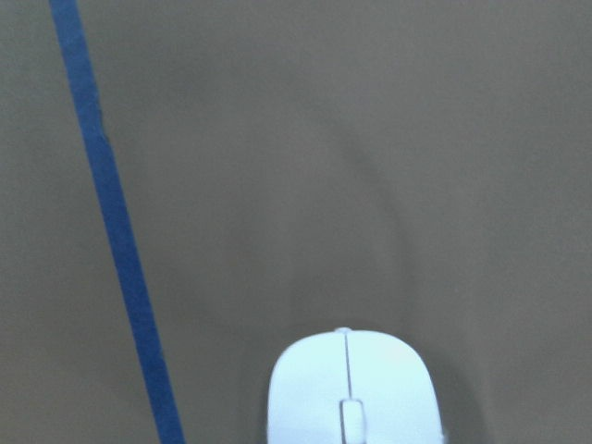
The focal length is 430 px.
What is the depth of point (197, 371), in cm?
16.9
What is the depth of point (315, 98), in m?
0.153
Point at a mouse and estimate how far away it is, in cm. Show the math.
Pixel: (346, 386)
Edges: (269, 385), (432, 385)
Size in the image = 432 - 269 = 163 px
Actual size ≈ 5.5 cm
Distance from the camera = focal length × actual size / size in the image = 430 × 5.5 / 163 = 14.5 cm
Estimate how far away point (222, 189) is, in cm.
16.0
